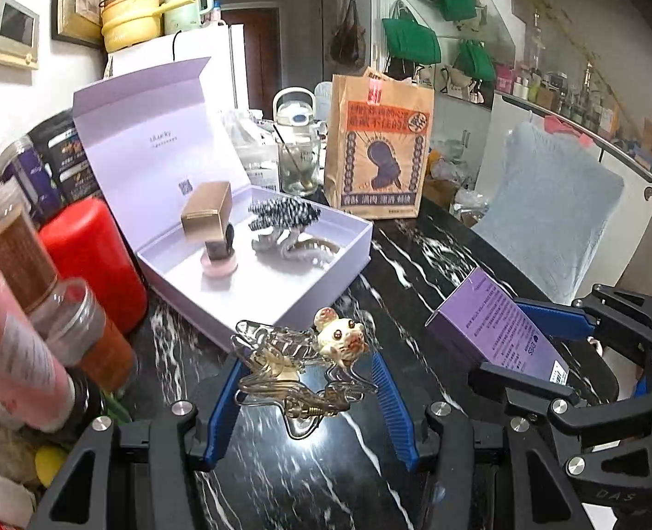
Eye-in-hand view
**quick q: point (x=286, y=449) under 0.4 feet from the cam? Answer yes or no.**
No.

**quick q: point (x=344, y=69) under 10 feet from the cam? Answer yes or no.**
Yes.

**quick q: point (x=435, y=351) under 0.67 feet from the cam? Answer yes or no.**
No.

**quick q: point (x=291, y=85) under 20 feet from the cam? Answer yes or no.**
Yes.

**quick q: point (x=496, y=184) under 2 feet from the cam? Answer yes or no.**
No.

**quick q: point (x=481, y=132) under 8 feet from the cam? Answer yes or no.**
Yes.

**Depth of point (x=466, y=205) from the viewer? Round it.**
Roughly 5 feet.

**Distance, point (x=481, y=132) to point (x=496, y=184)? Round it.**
Roughly 2 feet.

